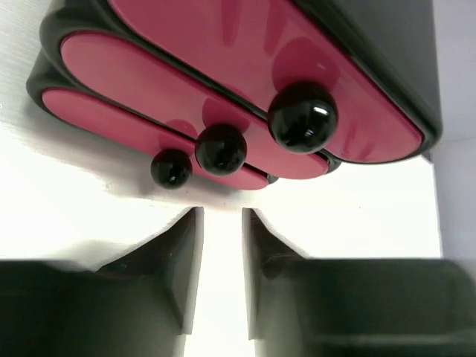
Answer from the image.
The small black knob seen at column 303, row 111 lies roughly 64 millimetres from the fingertips.
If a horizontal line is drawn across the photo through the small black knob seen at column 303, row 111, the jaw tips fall below it.
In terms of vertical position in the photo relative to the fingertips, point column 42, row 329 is further down.
